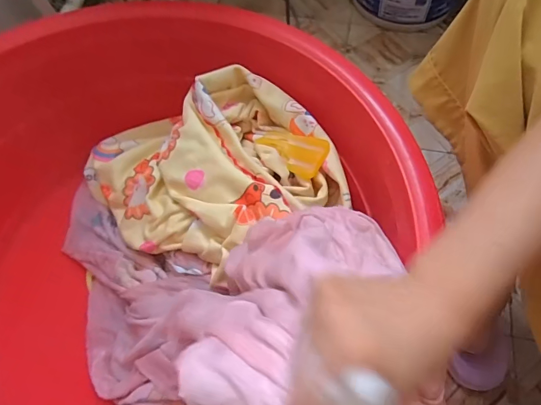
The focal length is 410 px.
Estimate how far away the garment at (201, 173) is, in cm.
56.8
